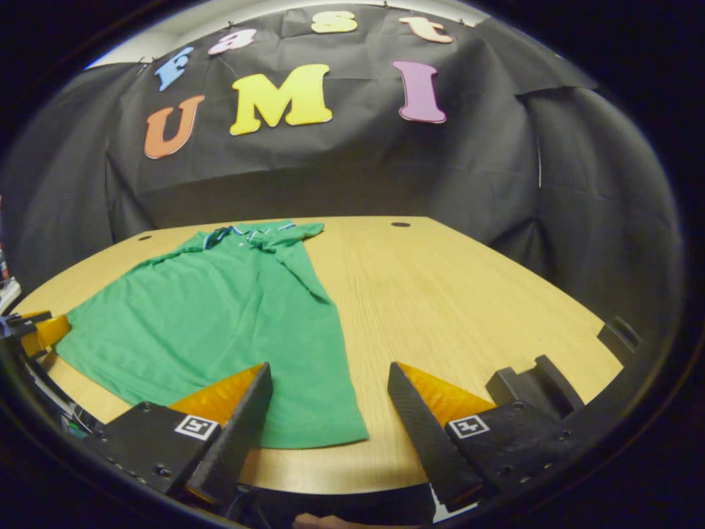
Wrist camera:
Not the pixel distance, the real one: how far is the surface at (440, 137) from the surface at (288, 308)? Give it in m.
0.724
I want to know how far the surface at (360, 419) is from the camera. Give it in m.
0.129
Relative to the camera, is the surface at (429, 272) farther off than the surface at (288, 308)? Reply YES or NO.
YES
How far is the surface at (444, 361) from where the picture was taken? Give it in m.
0.183
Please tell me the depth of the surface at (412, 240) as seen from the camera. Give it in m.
0.510
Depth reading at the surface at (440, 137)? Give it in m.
0.615
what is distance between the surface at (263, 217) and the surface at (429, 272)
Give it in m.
0.606
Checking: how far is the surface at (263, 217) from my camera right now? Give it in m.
0.745
